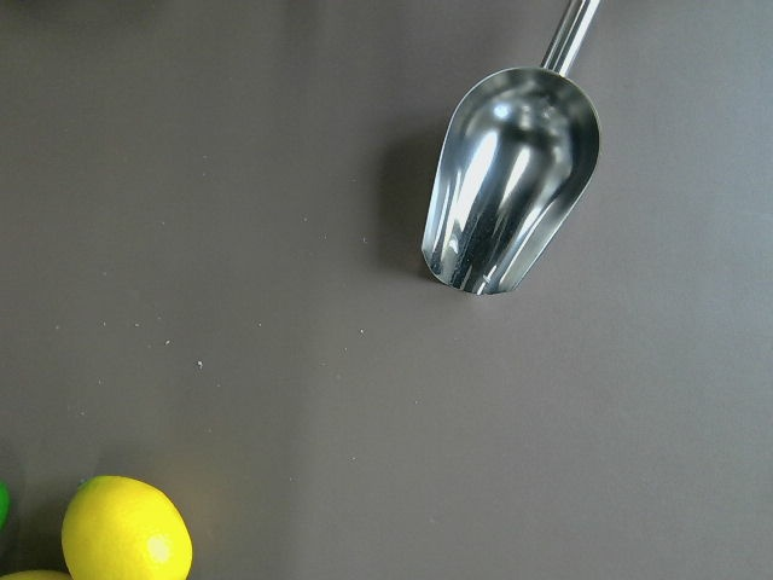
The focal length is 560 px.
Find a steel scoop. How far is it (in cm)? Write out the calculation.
Location: (519, 154)
Edge pixels: (477, 294), (556, 29)
Size in the image = sqrt((556 - 477)^2 + (294 - 29)^2) = 277 px
Real size: about 17.9 cm
Distance = focal length * real size / size in the image = 560 * 17.9 / 277 = 36.2 cm
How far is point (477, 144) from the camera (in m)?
0.37
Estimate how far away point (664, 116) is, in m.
0.40
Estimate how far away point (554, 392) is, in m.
0.39
